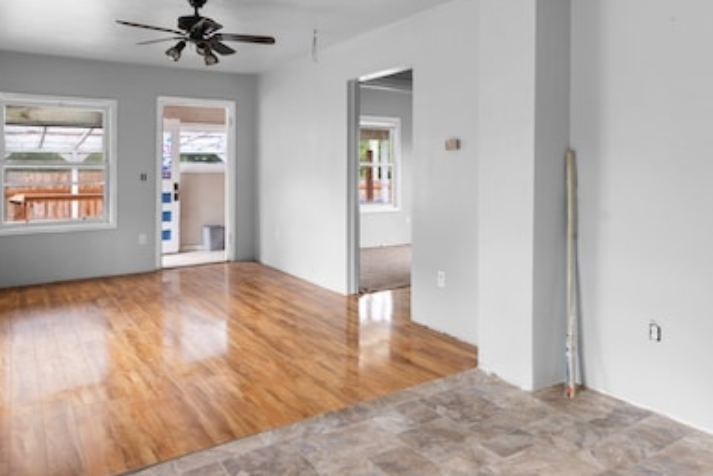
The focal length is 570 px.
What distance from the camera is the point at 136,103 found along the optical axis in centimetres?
717

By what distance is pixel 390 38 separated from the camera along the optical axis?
496 centimetres

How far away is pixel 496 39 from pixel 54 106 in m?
5.57

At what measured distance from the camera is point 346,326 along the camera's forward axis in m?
4.84

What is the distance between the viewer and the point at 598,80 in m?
3.06

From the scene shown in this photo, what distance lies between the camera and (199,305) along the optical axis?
18.6 feet

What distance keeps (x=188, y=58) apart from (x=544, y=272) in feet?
16.7

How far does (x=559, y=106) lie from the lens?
319 cm

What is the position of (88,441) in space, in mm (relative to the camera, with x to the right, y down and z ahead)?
(-1251, 943, 2999)

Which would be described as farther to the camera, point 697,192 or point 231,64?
point 231,64

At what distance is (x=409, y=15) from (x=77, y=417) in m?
3.62

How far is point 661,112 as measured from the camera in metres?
2.76

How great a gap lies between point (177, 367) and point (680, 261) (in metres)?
3.11

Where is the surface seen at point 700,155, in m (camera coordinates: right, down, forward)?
(1.68, -0.40, 2.61)

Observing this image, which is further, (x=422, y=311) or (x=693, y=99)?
(x=422, y=311)

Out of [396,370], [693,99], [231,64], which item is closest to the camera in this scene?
[693,99]

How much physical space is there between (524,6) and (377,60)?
7.25 ft

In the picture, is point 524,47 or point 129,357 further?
point 129,357

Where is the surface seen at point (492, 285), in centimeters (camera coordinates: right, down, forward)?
(85, 29, 353)

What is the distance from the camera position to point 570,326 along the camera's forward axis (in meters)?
3.29

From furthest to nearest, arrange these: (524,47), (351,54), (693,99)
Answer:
(351,54)
(524,47)
(693,99)

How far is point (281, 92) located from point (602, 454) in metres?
5.67

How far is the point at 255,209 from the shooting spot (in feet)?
26.5
